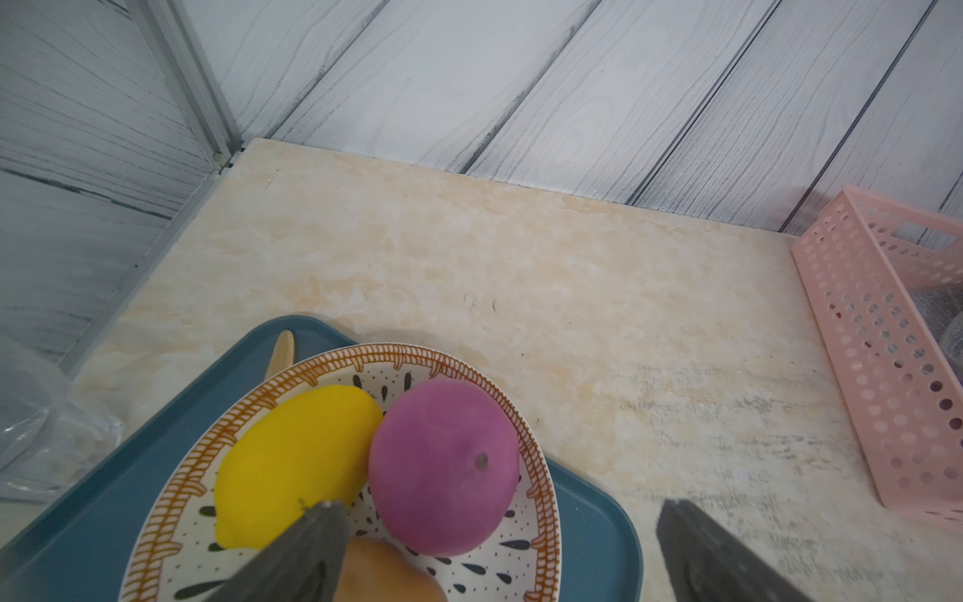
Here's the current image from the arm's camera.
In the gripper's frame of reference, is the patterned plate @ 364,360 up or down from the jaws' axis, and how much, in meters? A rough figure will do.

0.04 m down

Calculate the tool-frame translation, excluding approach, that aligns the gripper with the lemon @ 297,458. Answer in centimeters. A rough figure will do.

9 cm to the left / 5 cm down

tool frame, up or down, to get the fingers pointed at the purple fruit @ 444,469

Down

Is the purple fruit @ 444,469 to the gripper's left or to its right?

Left

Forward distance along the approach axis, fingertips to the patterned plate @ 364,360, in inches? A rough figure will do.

Roughly 5 in

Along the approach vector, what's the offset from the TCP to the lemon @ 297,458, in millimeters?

Roughly 56 mm

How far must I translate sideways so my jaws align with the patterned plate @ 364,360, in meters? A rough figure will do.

0.08 m to the left

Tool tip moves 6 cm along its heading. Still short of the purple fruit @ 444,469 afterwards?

No

